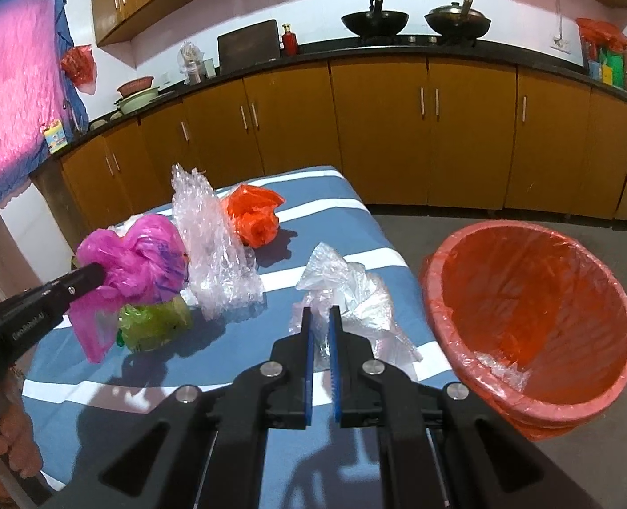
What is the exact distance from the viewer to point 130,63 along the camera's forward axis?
4.773 ft

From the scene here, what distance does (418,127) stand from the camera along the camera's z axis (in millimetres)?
940

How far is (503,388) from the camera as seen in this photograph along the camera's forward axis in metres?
0.14

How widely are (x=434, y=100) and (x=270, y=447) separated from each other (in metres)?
1.11

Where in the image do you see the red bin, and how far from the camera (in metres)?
[531,314], 0.322 metres

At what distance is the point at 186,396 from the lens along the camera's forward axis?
0.06m

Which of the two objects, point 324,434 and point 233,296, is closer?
point 324,434

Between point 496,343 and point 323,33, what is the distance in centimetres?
164.8

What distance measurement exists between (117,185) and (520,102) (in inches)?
77.22

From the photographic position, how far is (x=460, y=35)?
78.3 centimetres

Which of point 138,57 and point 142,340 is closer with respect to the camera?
point 142,340

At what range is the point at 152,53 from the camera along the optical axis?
1.43m

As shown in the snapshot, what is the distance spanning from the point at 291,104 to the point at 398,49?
49.1 cm

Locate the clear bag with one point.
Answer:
(348, 296)

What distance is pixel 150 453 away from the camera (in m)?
0.05

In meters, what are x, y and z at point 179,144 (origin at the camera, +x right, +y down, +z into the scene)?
(-0.729, -0.593, 1.270)

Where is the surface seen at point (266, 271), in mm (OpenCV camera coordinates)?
(-54, 19, 310)

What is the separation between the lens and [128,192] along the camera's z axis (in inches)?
49.84

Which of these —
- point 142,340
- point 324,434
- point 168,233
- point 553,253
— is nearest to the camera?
point 324,434
